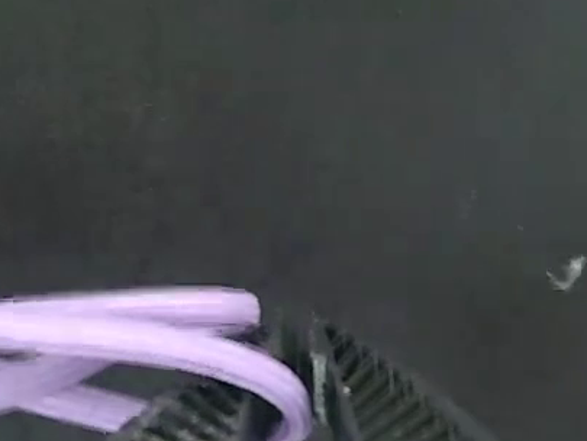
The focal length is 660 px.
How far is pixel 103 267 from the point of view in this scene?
26.2cm

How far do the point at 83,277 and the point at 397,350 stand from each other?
0.131m

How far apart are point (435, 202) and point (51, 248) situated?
16.2 centimetres

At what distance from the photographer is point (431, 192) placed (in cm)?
29.7

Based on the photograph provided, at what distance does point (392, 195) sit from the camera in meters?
0.292

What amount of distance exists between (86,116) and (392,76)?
0.134 meters

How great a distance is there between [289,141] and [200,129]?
0.037 metres

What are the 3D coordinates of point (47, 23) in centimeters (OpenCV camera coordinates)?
(-9.8, -7.8, 27.7)

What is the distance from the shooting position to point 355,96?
298 mm

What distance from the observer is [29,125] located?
0.267 metres

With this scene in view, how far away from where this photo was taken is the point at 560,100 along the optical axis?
12.68 inches

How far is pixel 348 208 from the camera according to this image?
0.287 m

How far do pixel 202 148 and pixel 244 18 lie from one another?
0.063 meters

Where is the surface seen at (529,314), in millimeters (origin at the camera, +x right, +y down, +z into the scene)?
(110, 43, 296)

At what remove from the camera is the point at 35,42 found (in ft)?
0.900

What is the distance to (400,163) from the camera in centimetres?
29.6

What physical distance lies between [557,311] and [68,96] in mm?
233

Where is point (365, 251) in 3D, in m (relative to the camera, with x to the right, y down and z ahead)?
(0.032, 0.014, 0.284)
